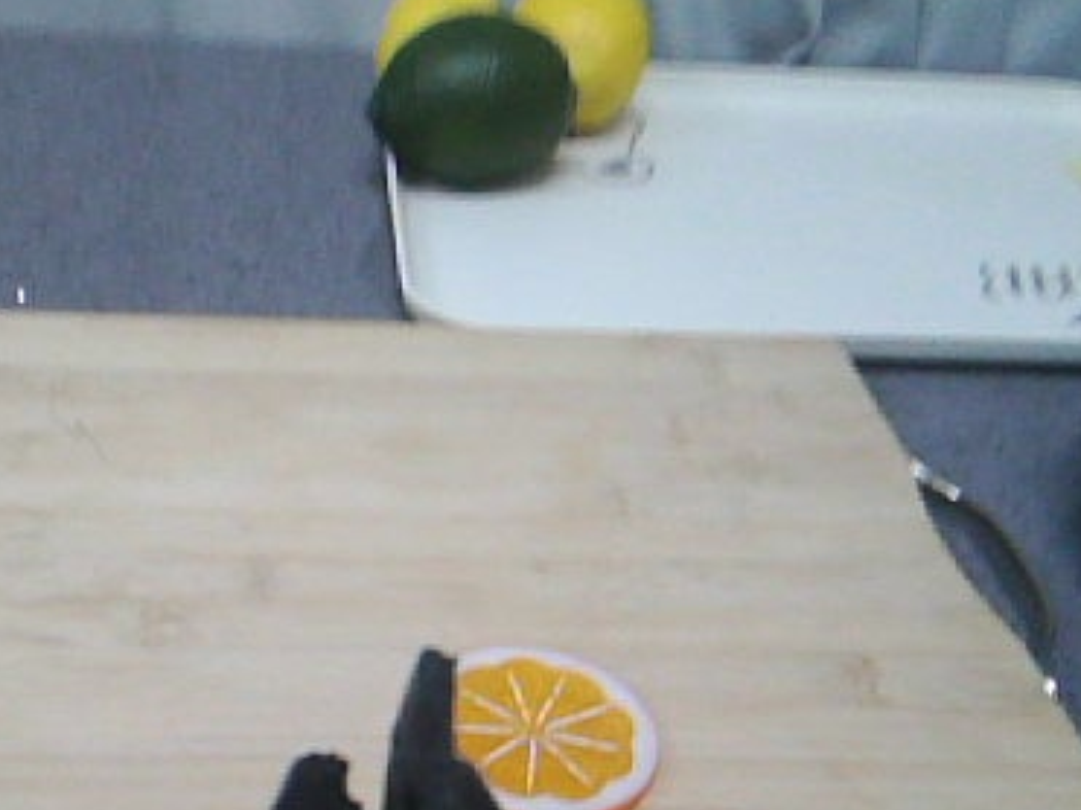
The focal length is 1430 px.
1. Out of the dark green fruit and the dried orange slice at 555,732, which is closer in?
dried orange slice
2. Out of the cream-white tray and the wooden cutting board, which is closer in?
wooden cutting board
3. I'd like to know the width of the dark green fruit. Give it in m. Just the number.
0.077
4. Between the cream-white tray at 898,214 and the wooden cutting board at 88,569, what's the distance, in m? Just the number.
0.423
